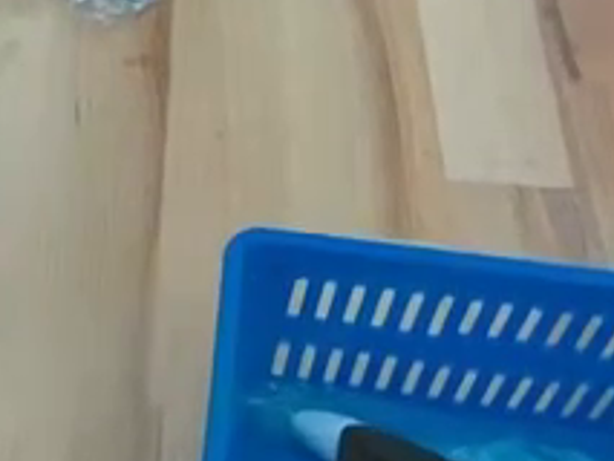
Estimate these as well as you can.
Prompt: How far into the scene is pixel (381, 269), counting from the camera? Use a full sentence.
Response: The camera sees pixel (381, 269) at a depth of 0.236 m.

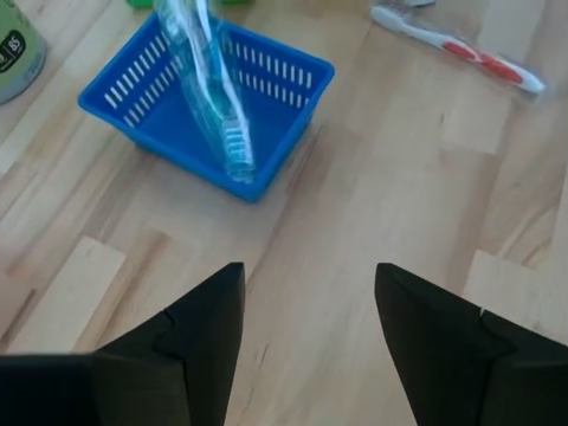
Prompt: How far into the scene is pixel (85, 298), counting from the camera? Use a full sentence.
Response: The camera sees pixel (85, 298) at a depth of 0.274 m.

